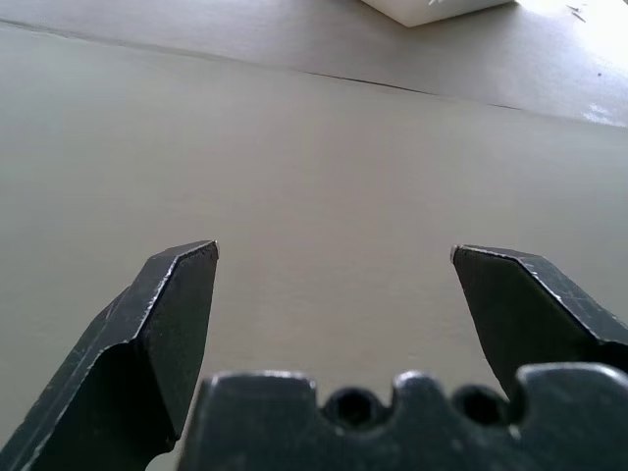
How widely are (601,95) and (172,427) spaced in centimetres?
37.2

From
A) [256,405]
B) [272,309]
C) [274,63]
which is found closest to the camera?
[256,405]

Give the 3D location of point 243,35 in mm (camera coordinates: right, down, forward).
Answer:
(-42, -131, 252)

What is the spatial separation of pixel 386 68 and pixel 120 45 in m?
0.167

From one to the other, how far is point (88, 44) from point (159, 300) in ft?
0.748

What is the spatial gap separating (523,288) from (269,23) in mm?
258

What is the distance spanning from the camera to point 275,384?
56 mm

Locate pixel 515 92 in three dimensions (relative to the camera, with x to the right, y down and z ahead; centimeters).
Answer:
(15.0, -10.3, 27.7)

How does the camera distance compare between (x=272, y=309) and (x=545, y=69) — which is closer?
(x=272, y=309)

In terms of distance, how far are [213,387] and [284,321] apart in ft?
0.282

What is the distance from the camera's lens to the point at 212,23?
0.255 m

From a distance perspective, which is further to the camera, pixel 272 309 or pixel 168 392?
pixel 272 309

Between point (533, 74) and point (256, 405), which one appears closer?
point (256, 405)

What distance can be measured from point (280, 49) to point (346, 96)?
5.8 centimetres

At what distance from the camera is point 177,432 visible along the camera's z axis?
0.066 metres

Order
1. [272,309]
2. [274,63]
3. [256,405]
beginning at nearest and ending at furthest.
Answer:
[256,405] → [272,309] → [274,63]

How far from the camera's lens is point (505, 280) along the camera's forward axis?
79 mm

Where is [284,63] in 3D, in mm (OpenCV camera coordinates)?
(-15, -108, 242)

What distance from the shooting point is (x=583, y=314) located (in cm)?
6.3

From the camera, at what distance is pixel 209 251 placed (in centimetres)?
9.5

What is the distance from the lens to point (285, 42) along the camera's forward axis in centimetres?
25.6

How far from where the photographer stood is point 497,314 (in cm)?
8.2

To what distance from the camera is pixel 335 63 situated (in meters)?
0.250
